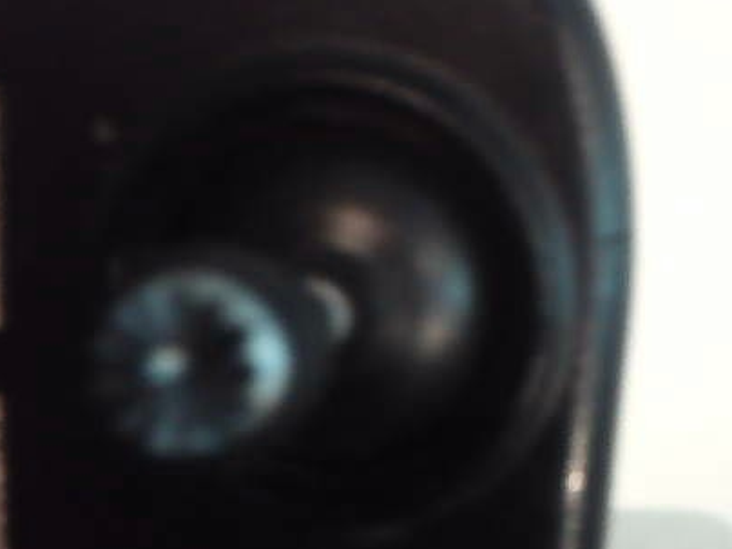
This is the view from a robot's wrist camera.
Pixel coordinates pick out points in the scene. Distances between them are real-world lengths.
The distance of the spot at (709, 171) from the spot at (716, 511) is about 4 centimeters.
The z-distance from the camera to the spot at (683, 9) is 8 centimeters.
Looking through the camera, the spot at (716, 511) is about 9 centimeters away.
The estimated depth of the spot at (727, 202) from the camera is 8 centimeters.
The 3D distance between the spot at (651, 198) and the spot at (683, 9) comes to 2 centimeters.
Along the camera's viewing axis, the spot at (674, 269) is 9 centimeters out.
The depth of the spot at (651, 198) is 8 centimeters.
